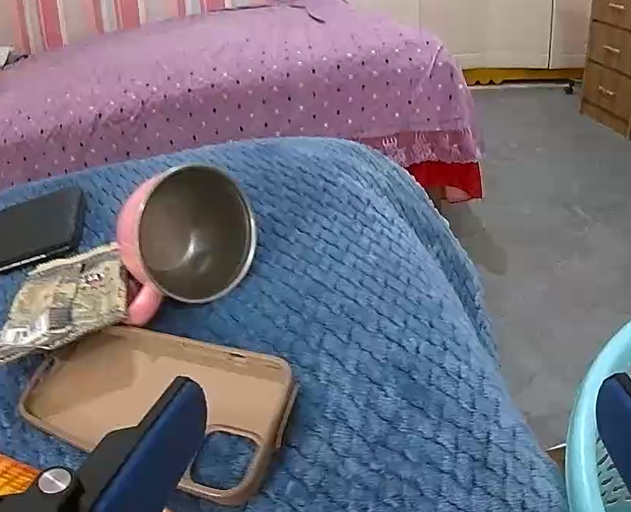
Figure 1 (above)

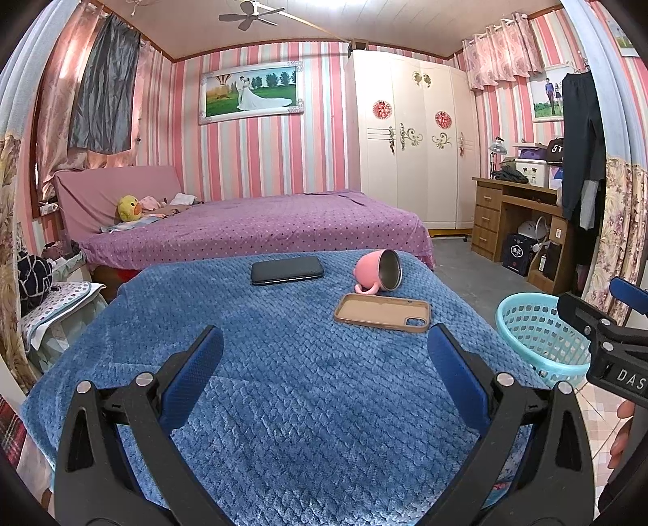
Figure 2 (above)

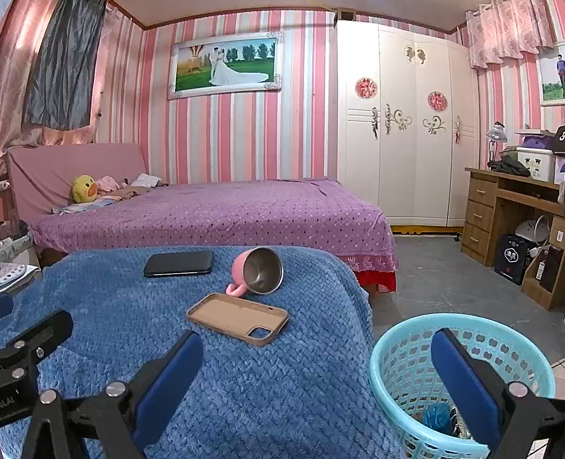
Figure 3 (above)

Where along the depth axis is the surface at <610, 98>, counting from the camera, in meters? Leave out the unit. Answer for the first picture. 1.738
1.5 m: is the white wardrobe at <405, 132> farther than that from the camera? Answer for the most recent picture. Yes.
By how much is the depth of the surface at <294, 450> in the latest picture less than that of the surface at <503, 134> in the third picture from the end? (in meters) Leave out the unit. 1.604
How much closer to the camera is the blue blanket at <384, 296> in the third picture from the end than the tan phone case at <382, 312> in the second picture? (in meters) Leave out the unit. 0.128
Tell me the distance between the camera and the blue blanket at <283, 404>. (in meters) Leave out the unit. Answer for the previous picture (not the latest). 0.223
